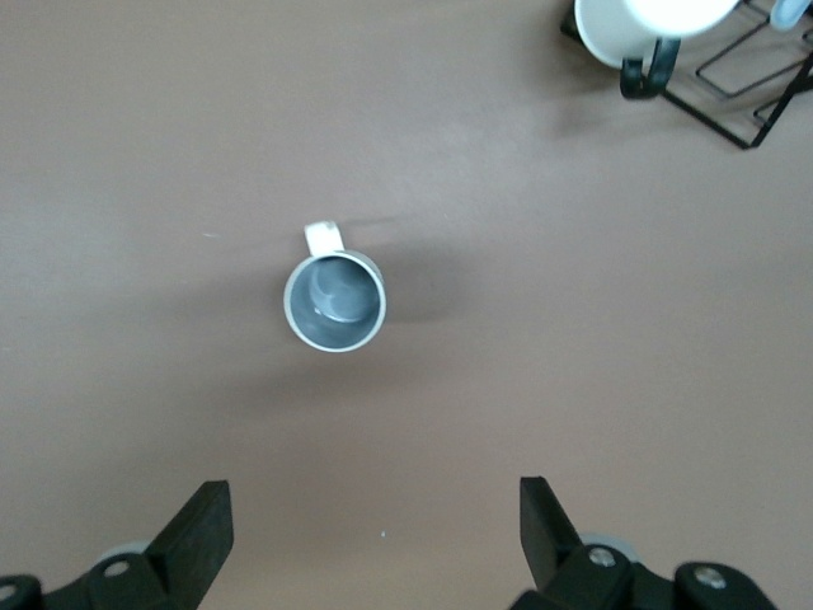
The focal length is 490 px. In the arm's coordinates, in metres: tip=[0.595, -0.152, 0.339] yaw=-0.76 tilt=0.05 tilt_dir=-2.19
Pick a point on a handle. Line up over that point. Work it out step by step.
Handle: pixel (323, 235)
Spot straight below the gripper: (393, 308)
Gap right in the picture ≈ -0.062 m
Gap up in the picture ≈ 0.076 m
Picture right, in the arm's axes = (cos(yaw), sin(yaw)) = (cos(-0.76), sin(-0.76)) = (0.725, -0.689)
Picture up, in the arm's axes = (-sin(yaw), cos(yaw)) = (0.689, 0.725)
Move = gap right · picture right + gap up · picture up = -0.062 · (0.725, -0.689) + 0.076 · (0.689, 0.725) = (0.007, 0.098) m
Goal = tip + move = (0.595, -0.152) + (0.007, 0.098) = (0.602, -0.054) m
Distance to move = √(0.007² + 0.098²) = 0.098 m
Lined up before the move (within 0.02 m)? 0.098 ≥ 0.02, so no
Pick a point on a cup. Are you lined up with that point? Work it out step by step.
Cup: pixel (334, 291)
Spot straight below the gripper: (393, 308)
Gap right in the picture ≈ -0.059 m
Gap up in the picture ≈ 0.018 m
Picture right, in the arm's axes = (cos(yaw), sin(yaw)) = (cos(-0.76), sin(-0.76)) = (0.725, -0.689)
Picture up, in the arm's axes = (-sin(yaw), cos(yaw)) = (0.689, 0.725)
Move = gap right · picture right + gap up · picture up = -0.059 · (0.725, -0.689) + 0.018 · (0.689, 0.725) = (-0.030, 0.054) m
Goal = tip + move = (0.595, -0.152) + (-0.030, 0.054) = (0.565, -0.098) m
Distance to move = √((-0.030)² + 0.054²) = 0.062 m
Lined up (within 0.02 m)? 0.062 ≥ 0.02, so no
